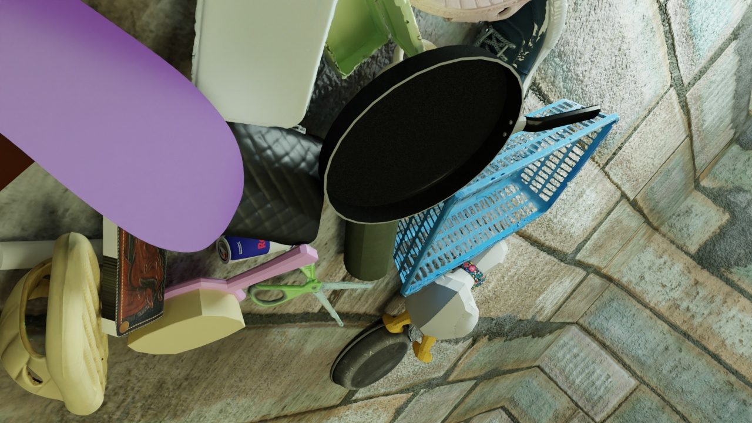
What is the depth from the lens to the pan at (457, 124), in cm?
57.7
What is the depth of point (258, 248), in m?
0.618
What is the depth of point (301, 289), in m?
0.714
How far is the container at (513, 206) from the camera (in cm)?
83.8
